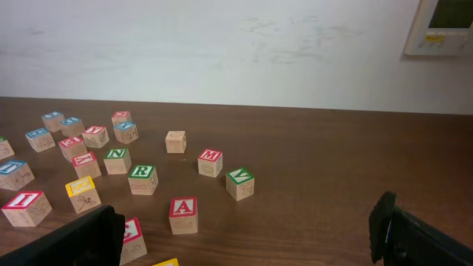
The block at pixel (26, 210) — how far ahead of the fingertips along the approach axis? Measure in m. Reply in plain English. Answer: The axial distance from the jaws to the block at pixel (26, 210) is 0.143 m.
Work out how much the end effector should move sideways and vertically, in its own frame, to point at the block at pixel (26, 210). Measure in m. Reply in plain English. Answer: To line the gripper up with the block at pixel (26, 210) in its own frame, it should move 0.245 m to the left and 0.129 m down.
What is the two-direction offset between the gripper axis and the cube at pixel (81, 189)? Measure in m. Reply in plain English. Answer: To line the gripper up with the cube at pixel (81, 189) in its own frame, it should move 0.199 m to the left and 0.124 m down.
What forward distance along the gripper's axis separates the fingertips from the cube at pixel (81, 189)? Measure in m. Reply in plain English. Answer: Along the tool axis, the cube at pixel (81, 189) sits beyond the tool tip by 0.176 m.
